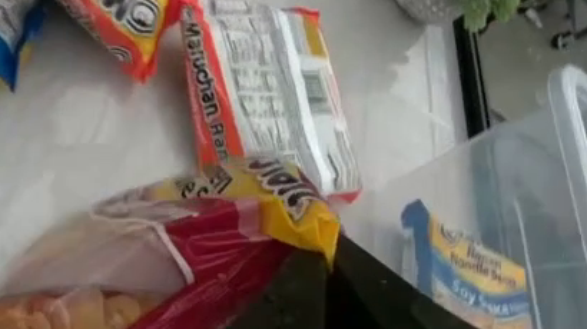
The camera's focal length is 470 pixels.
Depth estimate for the white-backed packet @ (265, 92), please. roughly 0.267 m
Depth estimate for the spot at (448, 140), please. roughly 0.447 m
Depth estimate for the spot at (161, 133), please. roughly 0.253 m
Depth estimate for the spot at (342, 245), please. roughly 0.098 m
Depth estimate for the spot at (317, 212), please. roughly 0.101 m
